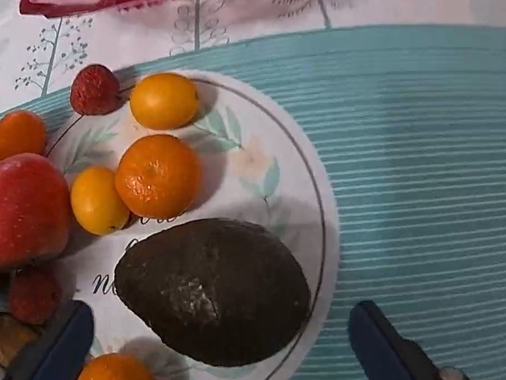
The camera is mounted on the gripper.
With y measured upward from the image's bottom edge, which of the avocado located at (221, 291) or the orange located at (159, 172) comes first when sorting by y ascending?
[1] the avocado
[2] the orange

1

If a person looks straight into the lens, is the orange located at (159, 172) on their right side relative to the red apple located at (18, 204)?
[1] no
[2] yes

1

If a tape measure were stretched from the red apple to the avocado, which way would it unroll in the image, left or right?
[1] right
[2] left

1

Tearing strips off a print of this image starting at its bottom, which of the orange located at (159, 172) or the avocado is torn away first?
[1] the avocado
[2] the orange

1

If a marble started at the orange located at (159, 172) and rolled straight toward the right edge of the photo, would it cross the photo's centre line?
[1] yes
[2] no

1

